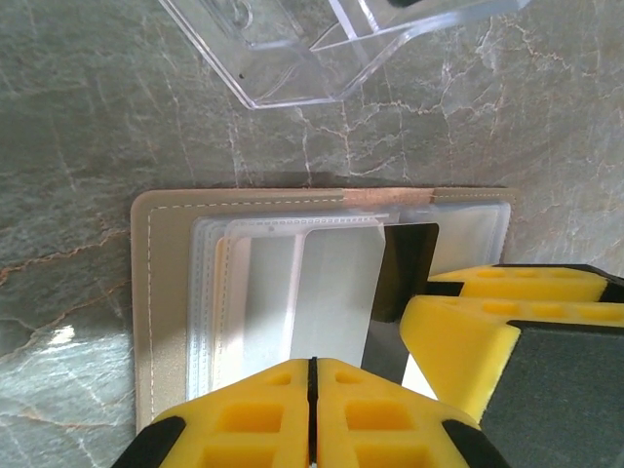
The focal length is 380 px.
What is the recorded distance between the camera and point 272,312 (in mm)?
113

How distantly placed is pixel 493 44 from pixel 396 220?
0.237 ft

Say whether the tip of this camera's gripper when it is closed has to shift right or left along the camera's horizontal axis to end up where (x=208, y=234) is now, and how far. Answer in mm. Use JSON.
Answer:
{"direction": "left", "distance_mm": 26}

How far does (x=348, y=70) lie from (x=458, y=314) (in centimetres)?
7.6

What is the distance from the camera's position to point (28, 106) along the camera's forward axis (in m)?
0.07

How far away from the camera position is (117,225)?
88 millimetres

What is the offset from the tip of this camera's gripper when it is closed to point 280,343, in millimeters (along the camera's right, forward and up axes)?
(-9, 24, 1)

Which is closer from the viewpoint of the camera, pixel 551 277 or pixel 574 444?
pixel 574 444

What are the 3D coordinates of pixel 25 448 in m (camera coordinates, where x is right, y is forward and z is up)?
(-0.070, 0.094, -0.053)

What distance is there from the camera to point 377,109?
4.59 inches

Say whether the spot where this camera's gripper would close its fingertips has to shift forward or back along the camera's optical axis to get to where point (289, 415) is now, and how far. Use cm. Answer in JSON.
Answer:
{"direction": "back", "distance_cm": 2.9}

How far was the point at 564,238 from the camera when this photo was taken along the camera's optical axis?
217mm

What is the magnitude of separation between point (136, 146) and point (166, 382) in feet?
0.21

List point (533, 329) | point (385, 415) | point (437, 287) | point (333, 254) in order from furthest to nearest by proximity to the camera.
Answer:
1. point (437, 287)
2. point (333, 254)
3. point (533, 329)
4. point (385, 415)

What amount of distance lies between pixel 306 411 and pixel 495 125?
13.4 centimetres

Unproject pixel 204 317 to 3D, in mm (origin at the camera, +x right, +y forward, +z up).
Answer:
(-28, 103, -22)

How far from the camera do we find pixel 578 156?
0.19 meters

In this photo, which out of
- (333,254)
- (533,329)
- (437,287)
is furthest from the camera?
(437,287)

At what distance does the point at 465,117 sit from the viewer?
13.9 centimetres

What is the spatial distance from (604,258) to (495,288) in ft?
0.61

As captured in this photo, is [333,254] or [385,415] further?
[333,254]

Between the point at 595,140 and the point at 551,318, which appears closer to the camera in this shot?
the point at 551,318

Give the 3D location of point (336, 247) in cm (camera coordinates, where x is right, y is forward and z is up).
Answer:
(0.9, 11.8, -0.4)

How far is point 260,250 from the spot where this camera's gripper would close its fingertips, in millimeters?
35

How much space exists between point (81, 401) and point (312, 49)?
109 millimetres

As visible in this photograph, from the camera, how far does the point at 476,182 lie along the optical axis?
0.15 meters

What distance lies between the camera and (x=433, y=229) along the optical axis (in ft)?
0.47
